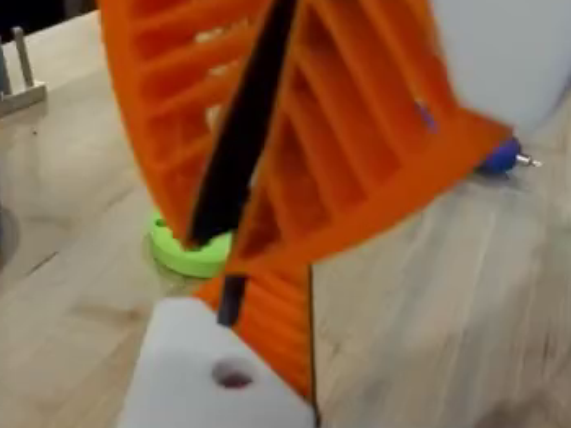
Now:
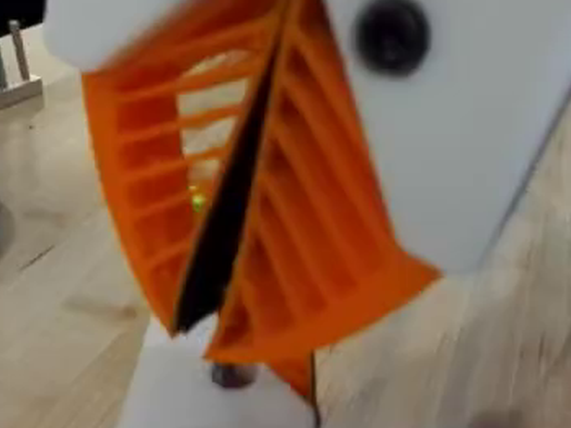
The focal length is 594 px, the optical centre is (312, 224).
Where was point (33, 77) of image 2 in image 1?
[37, 83]
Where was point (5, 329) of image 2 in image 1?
[11, 334]
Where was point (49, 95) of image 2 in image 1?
[53, 100]
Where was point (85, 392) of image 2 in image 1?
[91, 396]
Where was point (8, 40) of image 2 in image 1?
[12, 46]
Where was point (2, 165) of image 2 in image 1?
[7, 171]
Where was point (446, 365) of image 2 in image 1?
[450, 365]
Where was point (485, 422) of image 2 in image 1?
[489, 422]
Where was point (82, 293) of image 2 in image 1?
[87, 297]
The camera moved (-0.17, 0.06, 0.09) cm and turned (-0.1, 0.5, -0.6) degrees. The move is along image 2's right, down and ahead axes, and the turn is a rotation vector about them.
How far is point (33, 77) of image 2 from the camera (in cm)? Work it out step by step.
In image 1: (37, 83)
Lens distortion: small
Without the rotation = (37, 83) rotated by (0.1, -0.5, 0.6) degrees = (32, 78)
Disparity in x = 32 - 33 = -1 px, too small to triangulate
Depth ≈ 59.5 cm
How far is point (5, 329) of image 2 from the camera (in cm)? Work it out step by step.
In image 1: (11, 334)
Lens distortion: small
Without the rotation = (11, 334) rotated by (0.1, -0.5, 0.6) degrees = (3, 330)
Disparity in x = 3 - 5 = -2 px, too small to triangulate
Depth ≈ 35.5 cm
